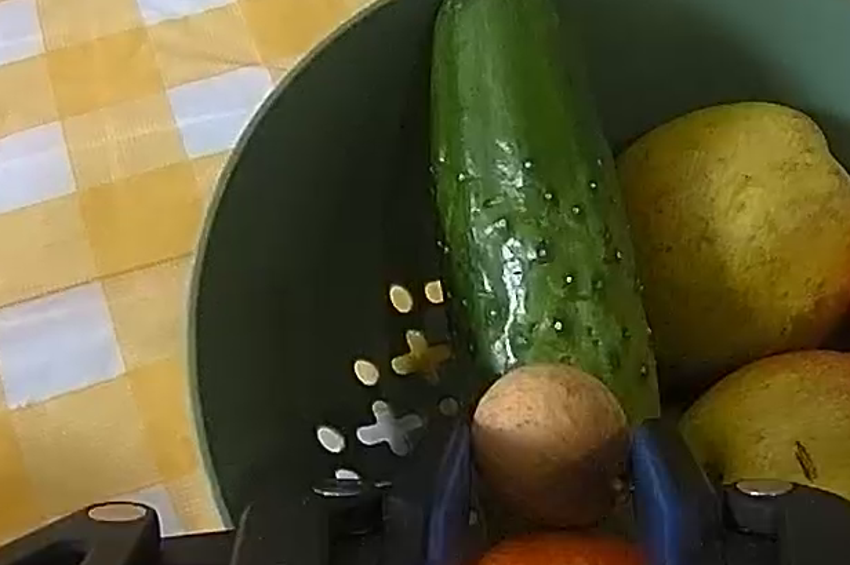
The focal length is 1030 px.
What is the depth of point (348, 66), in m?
0.197
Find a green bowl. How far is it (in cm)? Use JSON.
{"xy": [316, 259], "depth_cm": 19.9}
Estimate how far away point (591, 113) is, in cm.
20.2
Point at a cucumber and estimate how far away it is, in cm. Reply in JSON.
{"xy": [538, 247], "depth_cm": 18.7}
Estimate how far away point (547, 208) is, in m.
0.189
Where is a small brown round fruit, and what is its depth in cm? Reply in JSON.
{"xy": [545, 427], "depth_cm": 14.8}
